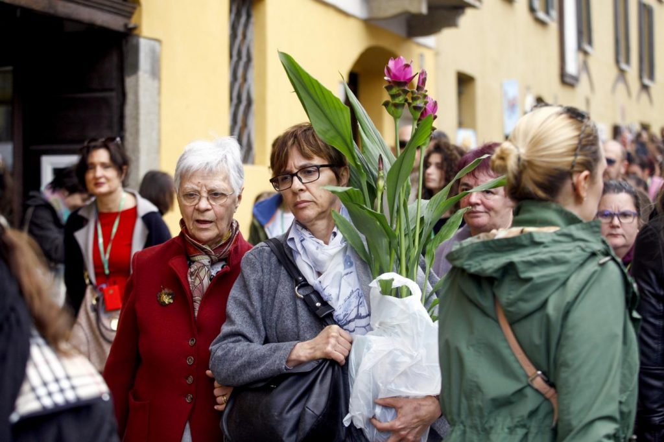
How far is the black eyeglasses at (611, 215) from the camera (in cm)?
450.0
